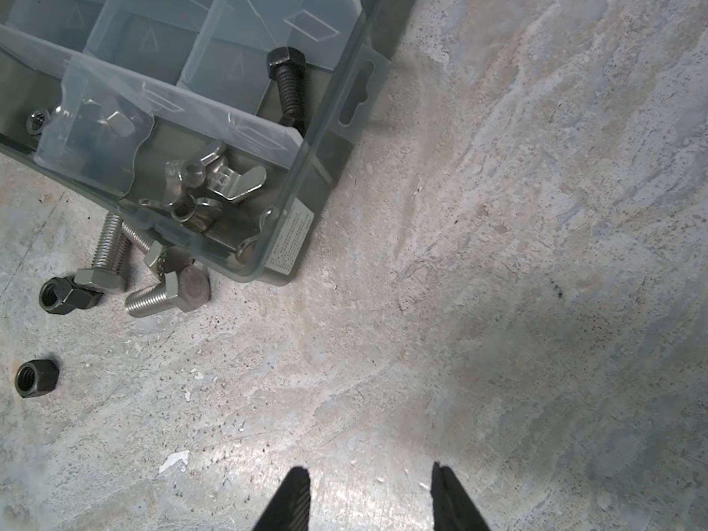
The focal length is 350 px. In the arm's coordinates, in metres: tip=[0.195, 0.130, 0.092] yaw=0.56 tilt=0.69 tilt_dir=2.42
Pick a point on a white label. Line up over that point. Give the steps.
White label: pixel (286, 250)
Where the gripper would land: (401, 426)
Gap right in the picture ≈ -0.054 m
Gap up in the picture ≈ 0.083 m
Picture right, in the arm's axes = (cos(yaw), sin(yaw)) = (cos(0.56), sin(0.56)) = (0.847, 0.531)
Picture up, in the arm's axes = (-sin(yaw), cos(yaw)) = (-0.531, 0.847)
Move = gap right × picture right + gap up × picture up = -0.054 × (0.847, 0.531) + 0.083 × (-0.531, 0.847) = (-0.090, 0.042) m
New position = tip + move = (0.195, 0.130) + (-0.090, 0.042) = (0.105, 0.172) m
Distance to move = √((-0.090)² + 0.042²) = 0.099 m
Already lined up (within 0.02 m)? 0.099 ≥ 0.02, so no
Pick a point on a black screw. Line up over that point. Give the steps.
Black screw: pixel (286, 60)
Where the gripper would land: (401, 426)
Gap right in the picture ≈ -0.059 m
Gap up in the picture ≈ 0.190 m
Picture right, in the arm's axes = (cos(yaw), sin(yaw)) = (cos(0.56), sin(0.56)) = (0.847, 0.531)
Picture up, in the arm's axes = (-sin(yaw), cos(yaw)) = (-0.531, 0.847)
Move = gap right × picture right + gap up × picture up = -0.059 × (0.847, 0.531) + 0.190 × (-0.531, 0.847) = (-0.151, 0.130) m
New position = tip + move = (0.195, 0.130) + (-0.151, 0.130) = (0.044, 0.260) m
Distance to move = √((-0.151)² + 0.130²) = 0.199 m
Already lined up (within 0.02 m)? 0.199 ≥ 0.02, so no
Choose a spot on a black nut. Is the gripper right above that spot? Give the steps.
Black nut: pixel (37, 376)
Where the gripper would land: (401, 426)
Gap right in the picture ≈ -0.234 m
Gap up in the picture ≈ 0.023 m
Picture right, in the arm's axes = (cos(yaw), sin(yaw)) = (cos(0.56), sin(0.56)) = (0.847, 0.531)
Picture up, in the arm's axes = (-sin(yaw), cos(yaw)) = (-0.531, 0.847)
Move = gap right × picture right + gap up × picture up = -0.234 × (0.847, 0.531) + 0.023 × (-0.531, 0.847) = (-0.210, -0.105) m
New position = tip + move = (0.195, 0.130) + (-0.210, -0.105) = (-0.015, 0.025) m
Distance to move = √((-0.210)² + (-0.105)²) = 0.235 m
Lined up (within 0.02 m)? 0.235 ≥ 0.02, so no
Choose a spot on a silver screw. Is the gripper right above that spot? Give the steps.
Silver screw: pixel (182, 292)
Where the gripper would land: (401, 426)
Gap right in the picture ≈ -0.120 m
Gap up in the picture ≈ 0.067 m
Picture right, in the arm's axes = (cos(yaw), sin(yaw)) = (cos(0.56), sin(0.56)) = (0.847, 0.531)
Picture up, in the arm's axes = (-sin(yaw), cos(yaw)) = (-0.531, 0.847)
Move = gap right × picture right + gap up × picture up = -0.120 × (0.847, 0.531) + 0.067 × (-0.531, 0.847) = (-0.137, -0.007) m
New position = tip + move = (0.195, 0.130) + (-0.137, -0.007) = (0.058, 0.123) m
Distance to move = √((-0.137)² + (-0.007)²) = 0.137 m
Lined up (within 0.02 m)? 0.137 ≥ 0.02, so no
